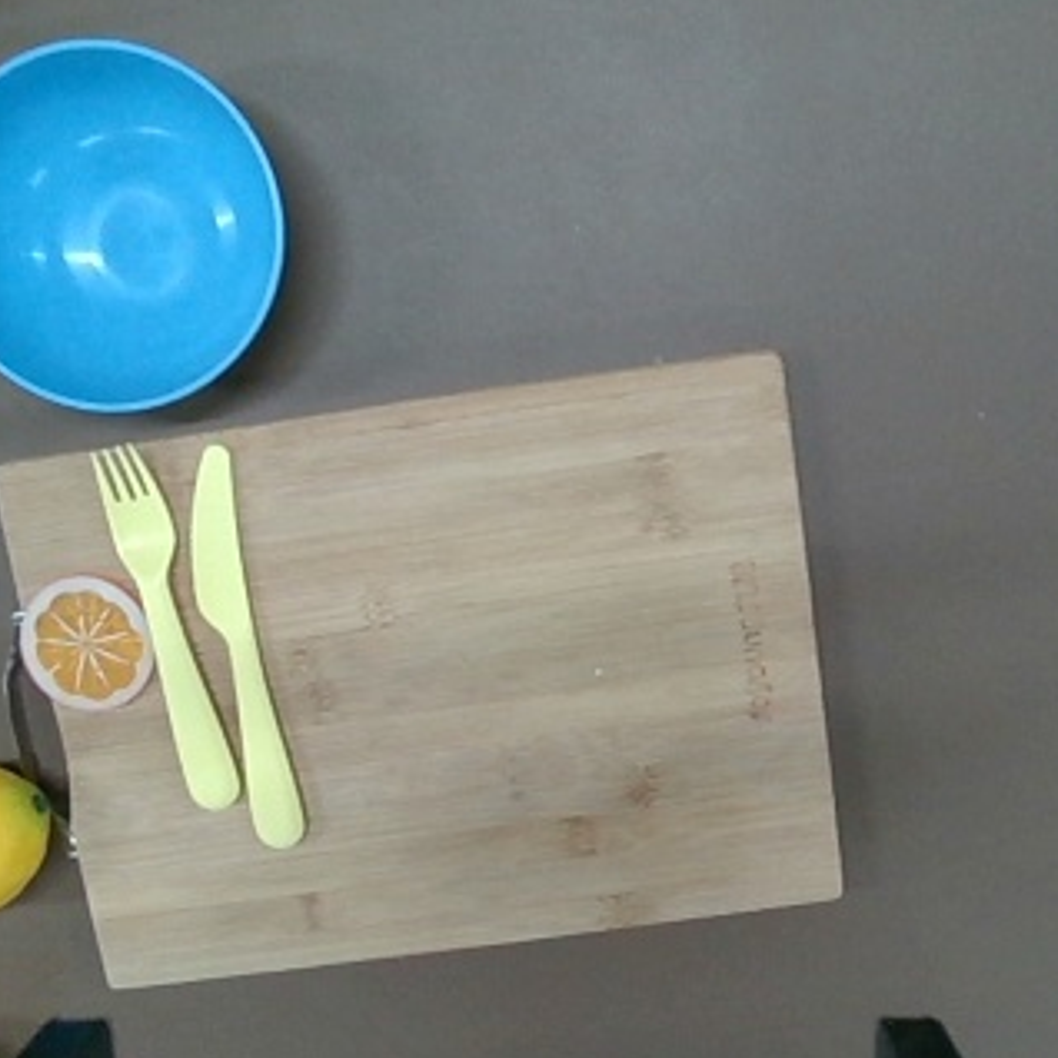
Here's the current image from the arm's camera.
Wider than 1 inch? I mean the orange at pixel (84, 630).
=> Yes
Depth to the orange at pixel (84, 630), please. (Unit: inches) Just the number.
=> 21.3
